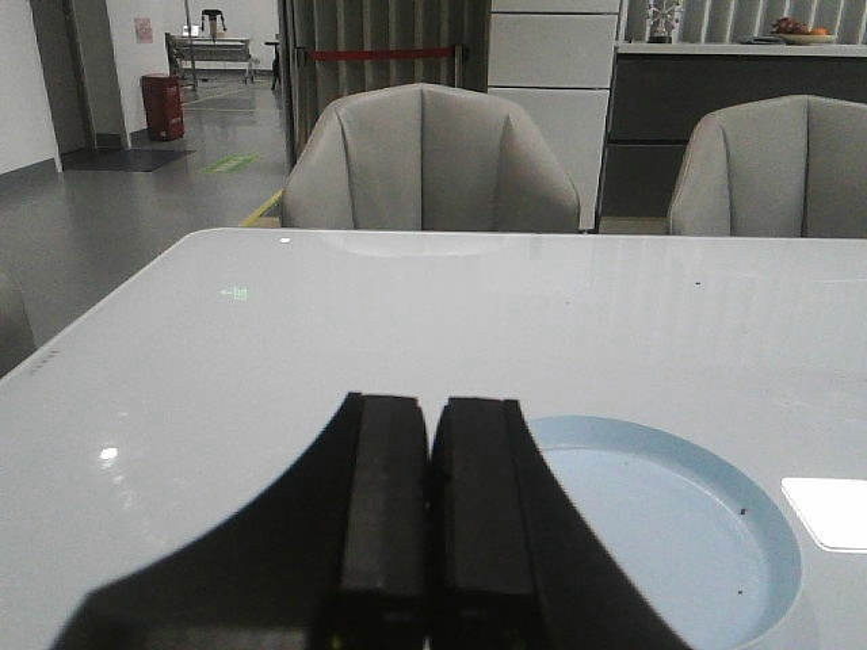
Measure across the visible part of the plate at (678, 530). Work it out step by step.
Actual span ≈ 16.3 cm
Edges: (597, 417), (774, 625)
Span in the image = √((774 - 597)² + (625 - 417)²) = 273 px
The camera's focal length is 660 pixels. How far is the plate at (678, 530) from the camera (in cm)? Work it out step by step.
Depth = focal length × actual span / span in the image = 660 × 16.3 / 273 = 39.4 cm
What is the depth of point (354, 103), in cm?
113.5
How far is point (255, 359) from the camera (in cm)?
55.3
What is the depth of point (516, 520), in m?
0.082
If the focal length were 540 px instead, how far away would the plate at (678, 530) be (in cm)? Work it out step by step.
Depth = focal length × actual span / span in the image = 540 × 16.3 / 273 = 32.2 cm
